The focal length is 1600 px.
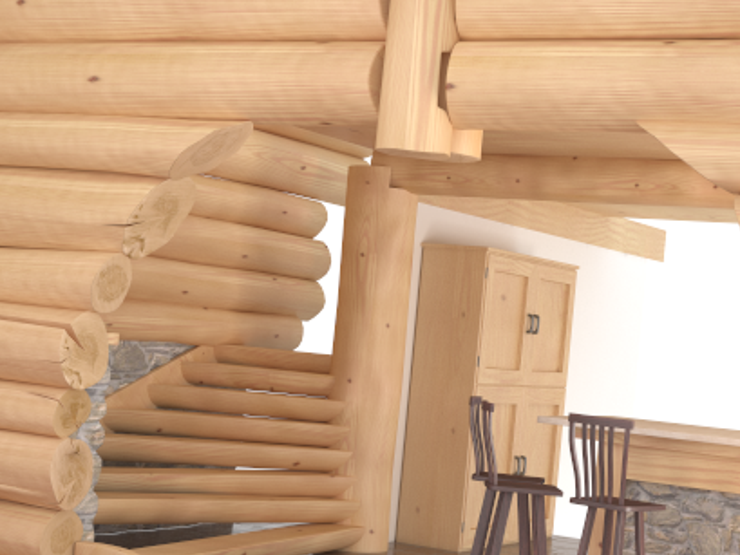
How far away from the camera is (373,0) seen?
8.39 metres

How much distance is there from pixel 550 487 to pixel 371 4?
2971 millimetres

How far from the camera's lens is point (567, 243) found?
50.5 ft

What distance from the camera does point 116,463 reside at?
11801mm

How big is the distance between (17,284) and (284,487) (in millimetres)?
2923

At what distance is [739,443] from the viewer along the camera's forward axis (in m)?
8.76

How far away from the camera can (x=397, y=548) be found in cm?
1238

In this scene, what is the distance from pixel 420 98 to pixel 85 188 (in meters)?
2.32

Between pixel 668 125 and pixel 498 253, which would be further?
pixel 498 253

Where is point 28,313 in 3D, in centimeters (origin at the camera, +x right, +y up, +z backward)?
(-199, -21, -946)

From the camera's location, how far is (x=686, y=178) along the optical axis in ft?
35.8

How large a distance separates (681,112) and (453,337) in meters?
5.35

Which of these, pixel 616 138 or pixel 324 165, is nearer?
pixel 616 138

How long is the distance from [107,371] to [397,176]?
10.7 feet

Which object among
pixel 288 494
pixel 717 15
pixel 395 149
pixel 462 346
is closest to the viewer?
pixel 717 15

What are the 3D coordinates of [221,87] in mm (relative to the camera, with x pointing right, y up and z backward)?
(-806, 1034, -8825)

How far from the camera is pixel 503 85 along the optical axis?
26.1 feet

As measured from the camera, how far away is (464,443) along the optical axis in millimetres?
12551

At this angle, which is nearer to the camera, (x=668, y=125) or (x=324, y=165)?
(x=668, y=125)

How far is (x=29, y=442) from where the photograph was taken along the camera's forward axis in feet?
30.6

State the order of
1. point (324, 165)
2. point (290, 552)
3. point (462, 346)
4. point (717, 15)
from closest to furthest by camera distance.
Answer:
point (717, 15) → point (290, 552) → point (462, 346) → point (324, 165)

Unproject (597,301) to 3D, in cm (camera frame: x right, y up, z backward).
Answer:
(231, -24, -1615)

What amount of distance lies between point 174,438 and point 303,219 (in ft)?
8.71
